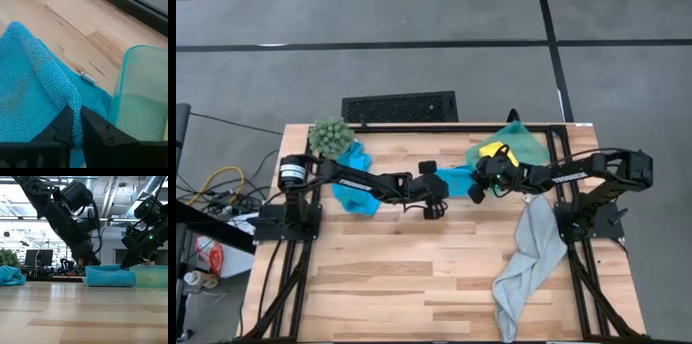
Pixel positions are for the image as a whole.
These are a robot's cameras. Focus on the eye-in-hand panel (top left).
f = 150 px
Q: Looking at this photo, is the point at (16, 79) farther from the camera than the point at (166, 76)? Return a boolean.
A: false
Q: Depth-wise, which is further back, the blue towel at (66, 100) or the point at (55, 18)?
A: the point at (55, 18)
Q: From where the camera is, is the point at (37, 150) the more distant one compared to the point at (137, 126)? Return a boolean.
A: false
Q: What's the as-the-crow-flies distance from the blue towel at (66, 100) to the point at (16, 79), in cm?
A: 5.8cm
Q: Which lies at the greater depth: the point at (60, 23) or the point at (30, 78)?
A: the point at (60, 23)
